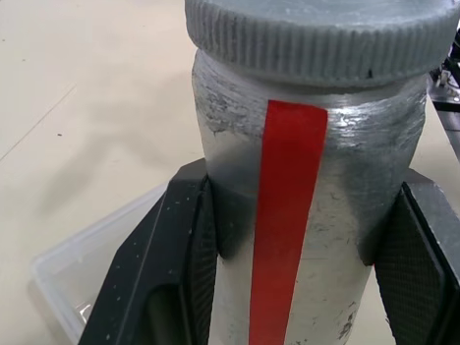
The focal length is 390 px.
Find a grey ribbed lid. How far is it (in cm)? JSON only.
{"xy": [312, 18], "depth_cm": 5.6}
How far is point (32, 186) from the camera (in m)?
0.33
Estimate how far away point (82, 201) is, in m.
0.32
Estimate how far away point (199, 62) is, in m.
0.07
